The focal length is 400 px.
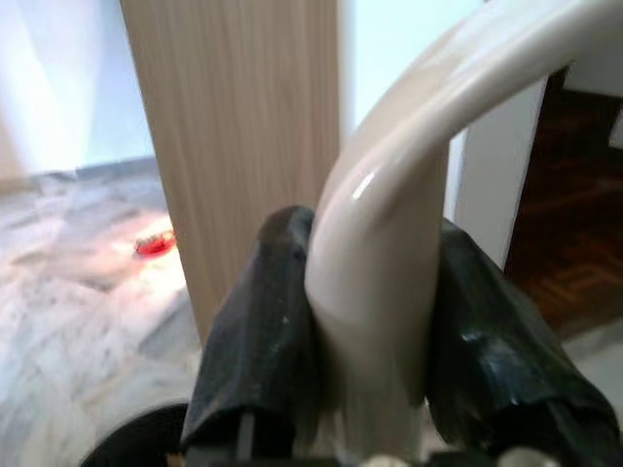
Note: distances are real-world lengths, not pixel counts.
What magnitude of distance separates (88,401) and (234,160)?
0.70 m

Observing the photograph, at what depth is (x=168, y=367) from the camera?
1068 mm

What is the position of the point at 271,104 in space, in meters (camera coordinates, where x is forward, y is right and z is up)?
(0.901, -0.089, 0.277)

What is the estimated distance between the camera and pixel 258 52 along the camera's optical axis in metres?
0.85

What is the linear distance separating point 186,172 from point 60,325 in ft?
2.50

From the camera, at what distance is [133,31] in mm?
786

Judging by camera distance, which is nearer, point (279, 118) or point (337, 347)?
point (337, 347)

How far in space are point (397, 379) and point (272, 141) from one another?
2.964 ft

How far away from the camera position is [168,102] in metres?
0.84

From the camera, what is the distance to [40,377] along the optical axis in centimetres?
106.9

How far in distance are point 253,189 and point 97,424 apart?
0.66m

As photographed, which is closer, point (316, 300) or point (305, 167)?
point (316, 300)

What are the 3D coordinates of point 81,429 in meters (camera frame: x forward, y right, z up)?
(0.913, -0.530, -0.472)

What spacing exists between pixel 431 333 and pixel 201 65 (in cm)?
88.2

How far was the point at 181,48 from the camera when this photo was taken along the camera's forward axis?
81.2 centimetres

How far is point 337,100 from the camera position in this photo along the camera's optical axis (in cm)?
95.1

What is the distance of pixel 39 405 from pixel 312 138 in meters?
0.95

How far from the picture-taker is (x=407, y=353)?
0.06 meters

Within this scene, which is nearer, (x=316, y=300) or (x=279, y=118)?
(x=316, y=300)

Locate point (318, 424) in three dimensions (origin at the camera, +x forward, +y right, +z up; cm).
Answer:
(6.6, 0.1, -3.3)

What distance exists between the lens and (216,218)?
96.0 centimetres
